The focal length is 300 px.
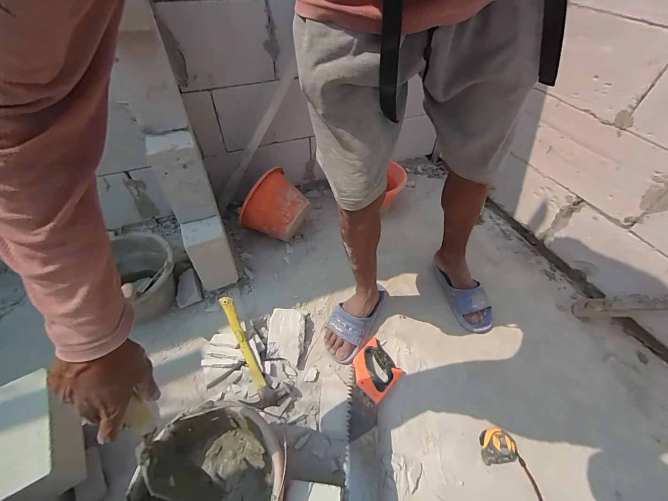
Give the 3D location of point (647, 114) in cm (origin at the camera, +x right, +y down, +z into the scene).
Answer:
(71.9, -31.1, 69.1)

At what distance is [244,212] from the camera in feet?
3.10

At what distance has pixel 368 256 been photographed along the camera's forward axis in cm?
69.4

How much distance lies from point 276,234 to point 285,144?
13.11 inches

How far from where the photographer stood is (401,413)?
716 mm

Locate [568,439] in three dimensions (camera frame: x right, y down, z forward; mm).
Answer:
(538, 434, 689)

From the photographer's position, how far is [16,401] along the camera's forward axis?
528 mm

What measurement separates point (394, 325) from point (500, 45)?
67.5 centimetres

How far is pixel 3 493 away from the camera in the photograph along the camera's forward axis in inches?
17.61

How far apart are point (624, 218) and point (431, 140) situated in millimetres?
770

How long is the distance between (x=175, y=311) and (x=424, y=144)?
119.2 cm

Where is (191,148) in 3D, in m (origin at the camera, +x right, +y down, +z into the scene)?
(-0.318, -0.227, 0.672)

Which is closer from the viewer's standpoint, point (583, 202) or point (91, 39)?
point (91, 39)

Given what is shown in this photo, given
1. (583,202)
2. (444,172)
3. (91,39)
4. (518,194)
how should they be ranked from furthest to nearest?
(444,172) → (518,194) → (583,202) → (91,39)

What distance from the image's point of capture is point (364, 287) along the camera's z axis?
799 mm

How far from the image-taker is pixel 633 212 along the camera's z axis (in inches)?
30.13

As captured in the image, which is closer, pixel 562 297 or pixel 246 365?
pixel 246 365

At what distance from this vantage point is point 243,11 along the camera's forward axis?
76.0cm

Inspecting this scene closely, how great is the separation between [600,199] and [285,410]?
0.99 metres

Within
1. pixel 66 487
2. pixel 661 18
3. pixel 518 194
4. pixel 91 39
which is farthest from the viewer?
pixel 518 194

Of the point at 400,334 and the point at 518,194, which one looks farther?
the point at 518,194

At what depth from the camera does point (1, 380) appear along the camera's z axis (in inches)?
29.93

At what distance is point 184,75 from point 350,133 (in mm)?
610
